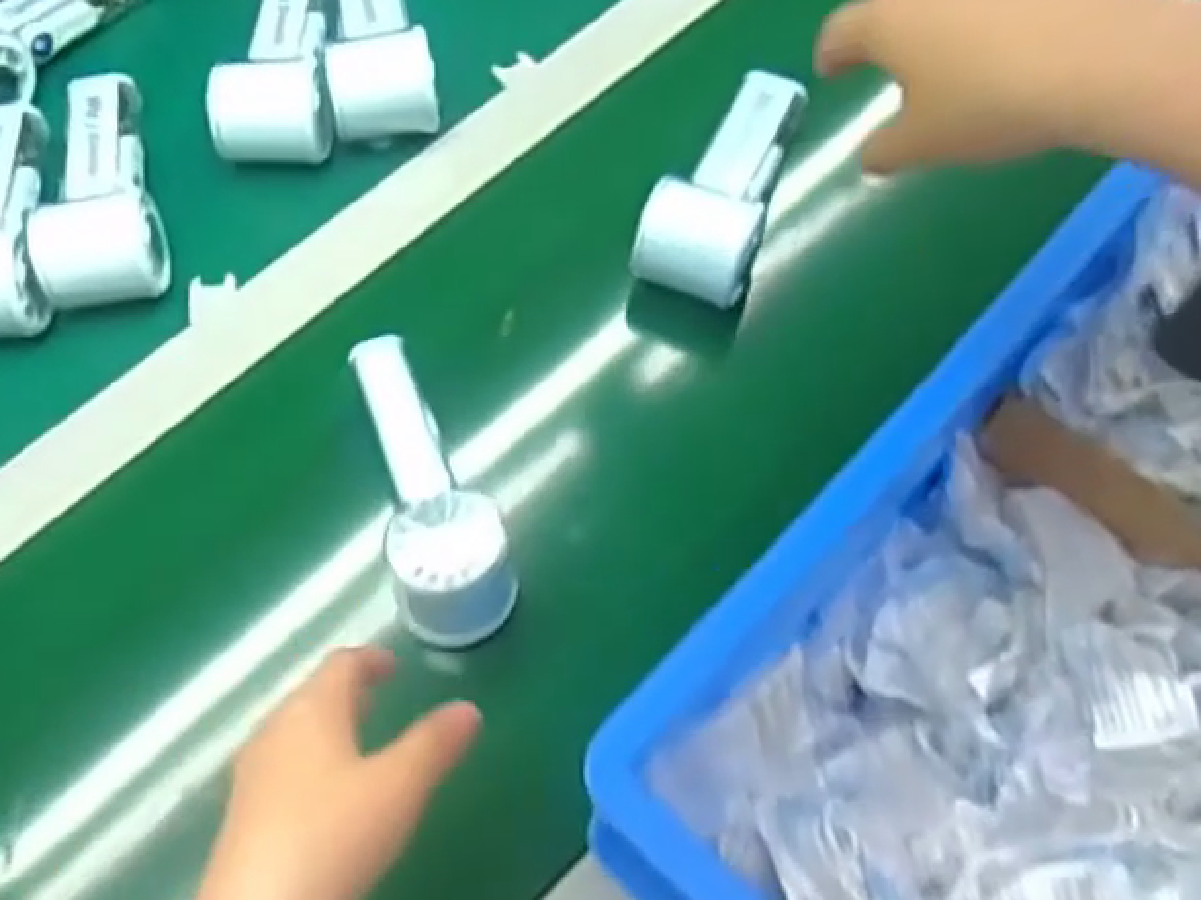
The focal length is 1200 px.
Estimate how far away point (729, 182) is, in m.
0.639
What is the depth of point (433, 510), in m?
0.567
